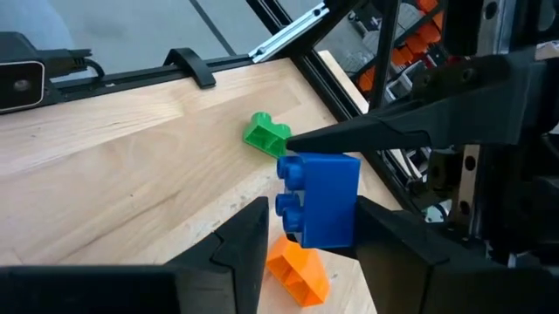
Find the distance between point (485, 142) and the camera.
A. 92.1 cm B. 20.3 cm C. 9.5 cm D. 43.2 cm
C.
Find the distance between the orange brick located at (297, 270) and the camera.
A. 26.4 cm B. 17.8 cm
A.
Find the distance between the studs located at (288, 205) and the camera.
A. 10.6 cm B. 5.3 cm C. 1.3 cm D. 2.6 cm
A.
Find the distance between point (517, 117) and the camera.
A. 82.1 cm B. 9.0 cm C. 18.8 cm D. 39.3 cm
B.
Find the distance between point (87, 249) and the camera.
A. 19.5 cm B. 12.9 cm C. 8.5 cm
A.
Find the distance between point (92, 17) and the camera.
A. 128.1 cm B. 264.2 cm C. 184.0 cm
A.
